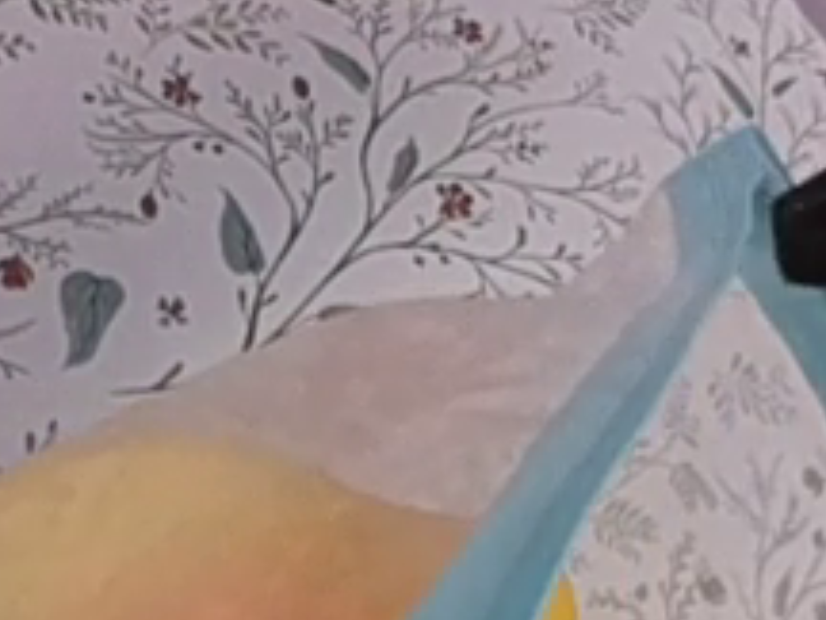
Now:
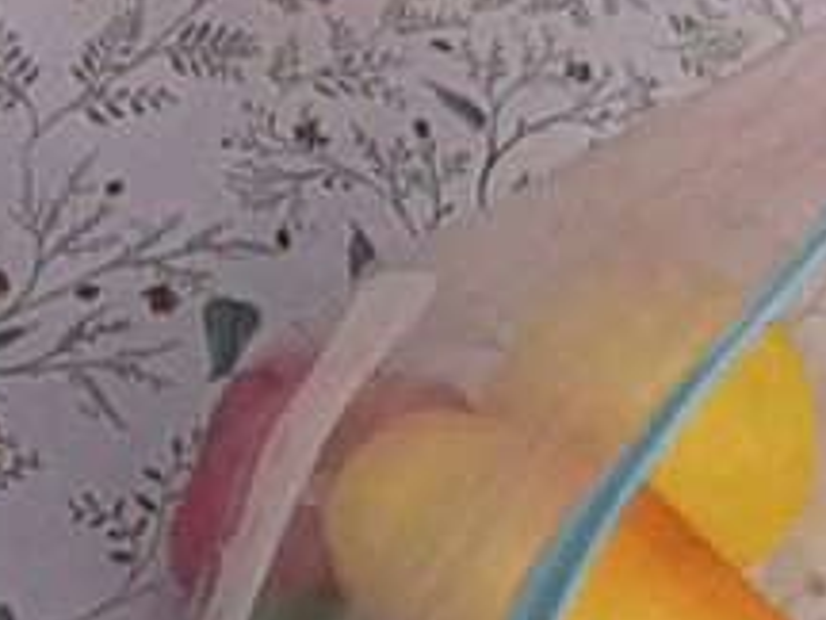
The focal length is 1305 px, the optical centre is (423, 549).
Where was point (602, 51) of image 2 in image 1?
[492, 10]
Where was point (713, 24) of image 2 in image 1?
out of view
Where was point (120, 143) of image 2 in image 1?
out of view
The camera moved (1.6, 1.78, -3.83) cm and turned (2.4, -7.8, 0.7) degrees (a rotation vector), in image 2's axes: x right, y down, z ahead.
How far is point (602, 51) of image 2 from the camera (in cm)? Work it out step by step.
Match in image 1: (492, 10)
Lens distortion: too large to triangulate
Estimated depth ≈ 54.3 cm
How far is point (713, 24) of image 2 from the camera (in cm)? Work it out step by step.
Match in image 1: out of view, so can't triangulate
Estimated depth ≈ 58.3 cm
